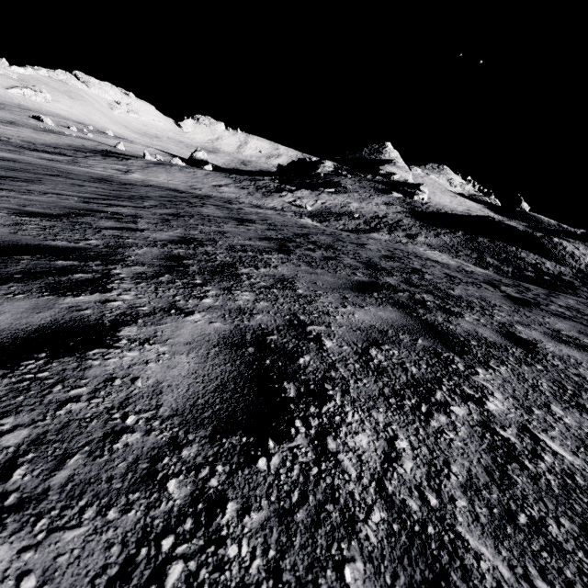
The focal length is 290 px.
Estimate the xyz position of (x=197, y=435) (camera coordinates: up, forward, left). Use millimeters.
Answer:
(-515, 1073, 350)

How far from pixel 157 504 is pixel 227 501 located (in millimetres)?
190

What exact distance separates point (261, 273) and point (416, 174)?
8041 cm

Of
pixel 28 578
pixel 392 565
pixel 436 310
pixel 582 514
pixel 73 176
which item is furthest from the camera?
pixel 73 176

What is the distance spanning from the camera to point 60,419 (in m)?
1.01

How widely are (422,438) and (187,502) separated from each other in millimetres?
1006

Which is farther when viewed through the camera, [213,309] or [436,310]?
[436,310]

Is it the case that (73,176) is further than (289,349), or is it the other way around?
(73,176)

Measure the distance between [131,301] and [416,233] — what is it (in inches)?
1053

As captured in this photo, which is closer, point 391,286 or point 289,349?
point 289,349

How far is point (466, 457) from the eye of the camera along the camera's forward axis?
1.27 meters

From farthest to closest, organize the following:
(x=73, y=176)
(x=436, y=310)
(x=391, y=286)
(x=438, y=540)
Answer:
(x=73, y=176) → (x=391, y=286) → (x=436, y=310) → (x=438, y=540)

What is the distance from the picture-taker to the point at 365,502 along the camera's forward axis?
37.6 inches

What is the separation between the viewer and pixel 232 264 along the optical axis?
4.02 m

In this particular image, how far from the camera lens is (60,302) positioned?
72.9 inches

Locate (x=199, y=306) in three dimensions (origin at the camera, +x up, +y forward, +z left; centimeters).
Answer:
(-10, 228, 73)

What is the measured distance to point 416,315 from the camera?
135 inches

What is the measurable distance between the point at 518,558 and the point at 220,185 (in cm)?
3274

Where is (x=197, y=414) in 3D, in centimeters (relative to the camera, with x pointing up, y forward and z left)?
(-48, 117, 38)

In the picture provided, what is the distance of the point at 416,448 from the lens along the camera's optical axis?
1.25m

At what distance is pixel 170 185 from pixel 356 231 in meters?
15.9

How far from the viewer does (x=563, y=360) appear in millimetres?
2920

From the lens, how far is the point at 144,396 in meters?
1.21
